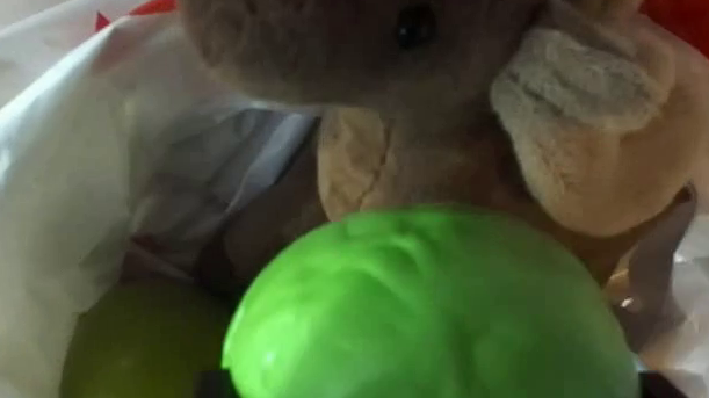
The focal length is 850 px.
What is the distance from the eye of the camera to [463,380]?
0.127 metres

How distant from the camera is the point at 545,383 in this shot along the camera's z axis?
131 mm

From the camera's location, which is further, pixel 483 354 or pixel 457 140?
pixel 457 140

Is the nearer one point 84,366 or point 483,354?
point 483,354

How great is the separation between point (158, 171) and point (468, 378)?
13.2 cm

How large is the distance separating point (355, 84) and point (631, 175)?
59 millimetres

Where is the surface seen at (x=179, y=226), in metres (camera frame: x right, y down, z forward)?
(-0.052, 0.008, 0.250)

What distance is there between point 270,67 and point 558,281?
0.192ft

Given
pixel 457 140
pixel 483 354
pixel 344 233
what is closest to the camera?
pixel 483 354

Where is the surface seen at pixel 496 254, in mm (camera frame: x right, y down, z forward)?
(23, 9, 141)

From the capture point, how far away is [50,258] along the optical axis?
21.3 cm

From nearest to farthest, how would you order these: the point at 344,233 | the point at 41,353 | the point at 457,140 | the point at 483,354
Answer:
the point at 483,354 → the point at 344,233 → the point at 457,140 → the point at 41,353

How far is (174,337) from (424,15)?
0.400 feet

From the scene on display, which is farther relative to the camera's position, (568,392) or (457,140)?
(457,140)

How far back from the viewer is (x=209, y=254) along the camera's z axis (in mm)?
256

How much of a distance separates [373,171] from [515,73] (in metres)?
0.042

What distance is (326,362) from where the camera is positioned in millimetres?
131

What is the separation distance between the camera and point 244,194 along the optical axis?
0.250m

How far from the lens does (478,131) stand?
18.0 centimetres

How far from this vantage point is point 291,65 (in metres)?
0.142

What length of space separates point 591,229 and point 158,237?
0.130 meters

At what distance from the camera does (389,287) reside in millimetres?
136

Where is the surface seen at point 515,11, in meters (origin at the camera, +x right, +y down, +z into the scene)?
(0.028, -0.033, 0.158)
